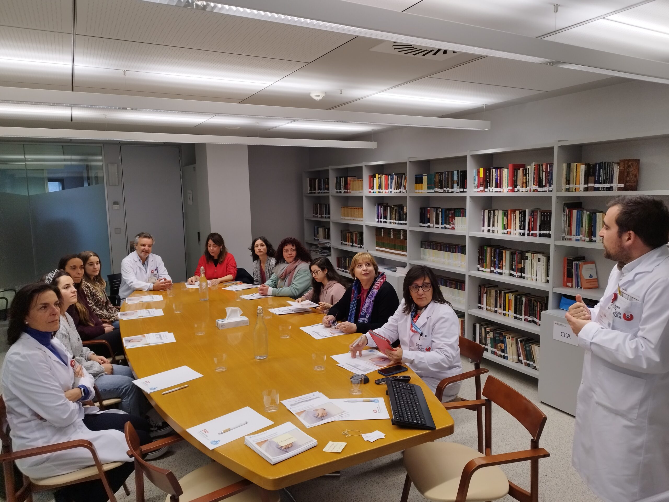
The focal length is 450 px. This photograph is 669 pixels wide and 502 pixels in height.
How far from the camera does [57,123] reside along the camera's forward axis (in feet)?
18.2

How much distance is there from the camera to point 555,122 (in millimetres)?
4336

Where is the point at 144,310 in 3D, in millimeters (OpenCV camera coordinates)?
(-1753, 550, 4168)

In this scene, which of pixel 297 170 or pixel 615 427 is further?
pixel 297 170

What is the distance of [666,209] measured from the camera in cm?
204

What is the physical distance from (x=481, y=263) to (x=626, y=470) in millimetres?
2981

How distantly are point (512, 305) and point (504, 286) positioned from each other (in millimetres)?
469

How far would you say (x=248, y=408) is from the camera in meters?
2.14

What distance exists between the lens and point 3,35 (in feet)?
8.20

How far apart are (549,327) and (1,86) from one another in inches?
186

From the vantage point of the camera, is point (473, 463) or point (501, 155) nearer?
point (473, 463)

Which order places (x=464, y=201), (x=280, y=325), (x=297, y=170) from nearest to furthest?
(x=280, y=325) → (x=464, y=201) → (x=297, y=170)

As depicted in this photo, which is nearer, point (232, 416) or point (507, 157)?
point (232, 416)

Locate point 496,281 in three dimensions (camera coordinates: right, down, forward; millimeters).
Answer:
(1801, 339, 5043)

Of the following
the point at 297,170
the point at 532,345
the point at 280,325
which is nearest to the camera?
the point at 280,325

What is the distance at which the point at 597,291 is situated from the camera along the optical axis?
12.7ft

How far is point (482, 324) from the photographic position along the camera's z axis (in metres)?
4.89

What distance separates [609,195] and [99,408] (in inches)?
160

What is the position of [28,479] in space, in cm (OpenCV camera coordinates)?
(-154, 115, 228)

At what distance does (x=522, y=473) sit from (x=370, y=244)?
414 centimetres

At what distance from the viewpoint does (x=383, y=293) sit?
3.58 meters

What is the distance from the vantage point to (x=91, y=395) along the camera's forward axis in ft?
8.48

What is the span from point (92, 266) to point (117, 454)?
2436 mm
